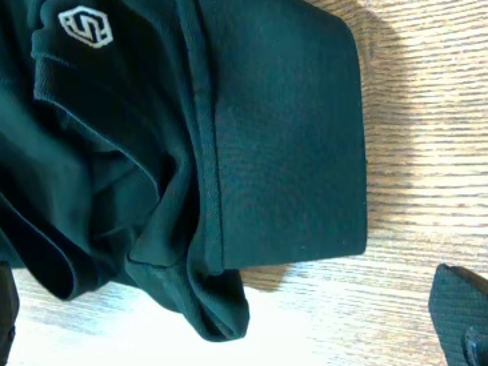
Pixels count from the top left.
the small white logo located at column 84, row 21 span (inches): 0.8
